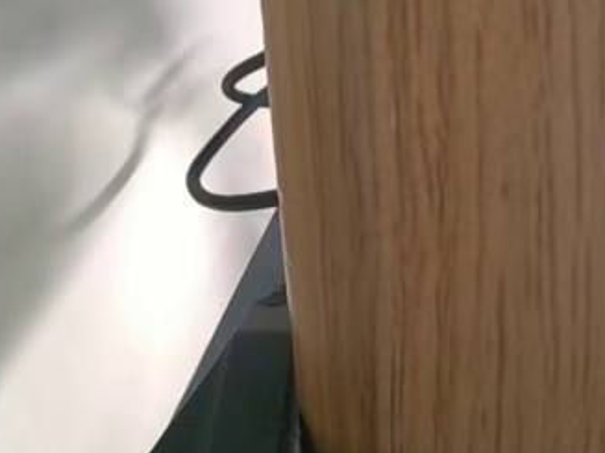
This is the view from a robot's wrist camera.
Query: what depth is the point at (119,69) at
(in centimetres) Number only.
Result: 38.8
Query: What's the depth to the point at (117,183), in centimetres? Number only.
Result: 35.9
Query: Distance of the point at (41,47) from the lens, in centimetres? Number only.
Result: 33.6
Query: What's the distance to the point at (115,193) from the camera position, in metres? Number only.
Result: 0.356
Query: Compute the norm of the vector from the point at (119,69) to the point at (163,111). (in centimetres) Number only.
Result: 3.8
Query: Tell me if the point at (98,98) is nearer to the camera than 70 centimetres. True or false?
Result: True
